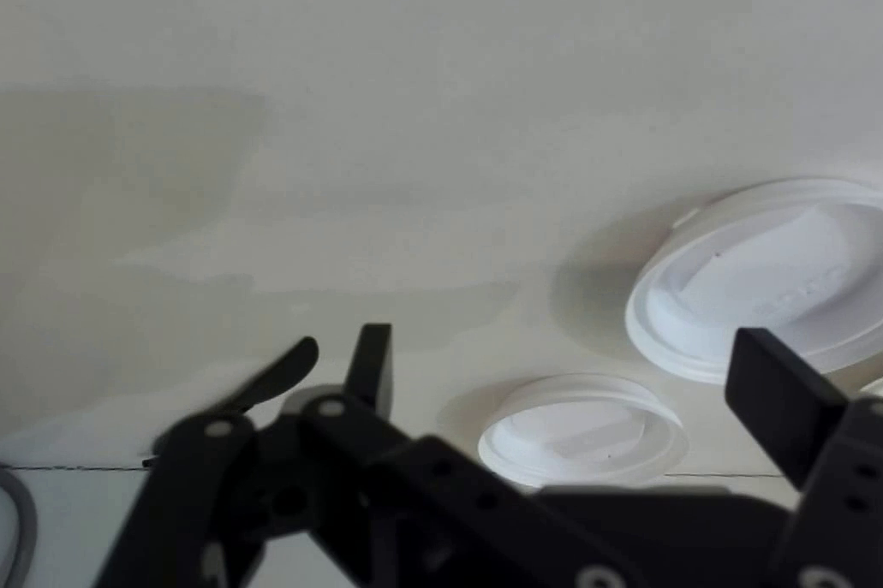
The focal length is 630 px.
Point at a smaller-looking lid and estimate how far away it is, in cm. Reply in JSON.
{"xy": [573, 437], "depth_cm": 30.4}
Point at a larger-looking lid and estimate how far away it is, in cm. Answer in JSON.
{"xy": [788, 270], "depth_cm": 20.7}
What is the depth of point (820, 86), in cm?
15.6
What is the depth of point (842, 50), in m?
0.148
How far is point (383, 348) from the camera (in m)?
0.142
